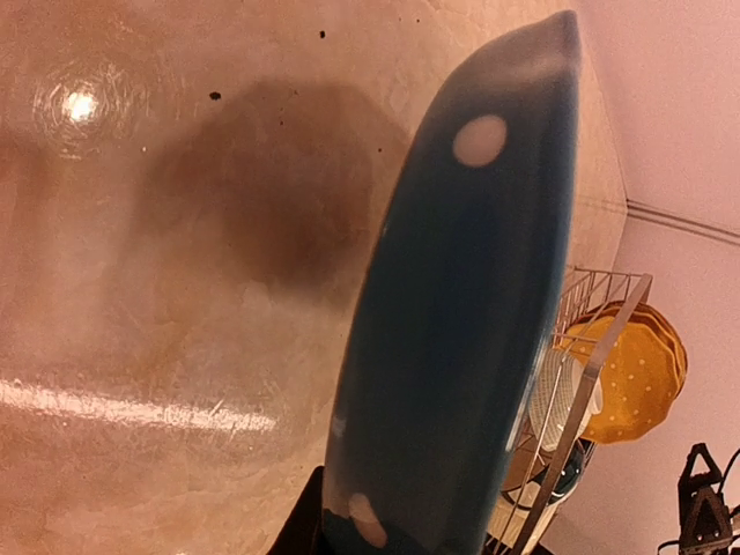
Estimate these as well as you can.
Operator: Which of these two is further from the camera: pixel column 260, row 185, pixel column 183, row 58?
Robot: Pixel column 260, row 185, it's more distant.
Operator: the camera and pixel column 148, row 519 more than 28 cm apart? Reply YES or NO.
Robot: NO
Operator: Does pixel column 304, row 502 appear closer to the camera than pixel column 127, row 211 in this picture? Reply YES or NO.
Robot: YES
Operator: depth of pixel column 169, row 41
Robot: Somewhere near 12.0 cm.
Operator: For this image, determine the depth of pixel column 147, row 364.
Robot: 15.1 cm, roughly.
Operator: Next, the distance between pixel column 127, row 211 and pixel column 148, row 519.
Robot: Somewhere around 15.5 cm.
